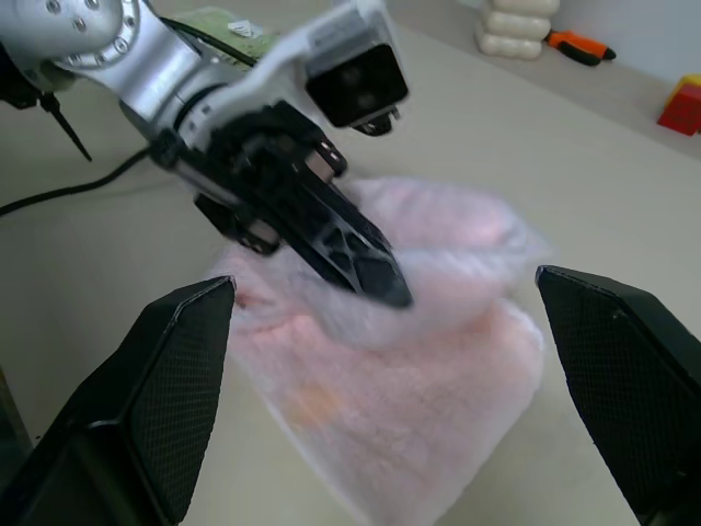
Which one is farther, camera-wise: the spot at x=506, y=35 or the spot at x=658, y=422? spot at x=506, y=35
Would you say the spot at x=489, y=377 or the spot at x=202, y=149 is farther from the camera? spot at x=489, y=377
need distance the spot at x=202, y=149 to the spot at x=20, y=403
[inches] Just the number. 6
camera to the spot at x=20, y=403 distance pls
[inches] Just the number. 8
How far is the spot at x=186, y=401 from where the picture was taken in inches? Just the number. 3
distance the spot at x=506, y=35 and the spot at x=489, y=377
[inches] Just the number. 21
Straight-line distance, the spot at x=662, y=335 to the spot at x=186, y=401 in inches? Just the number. 3
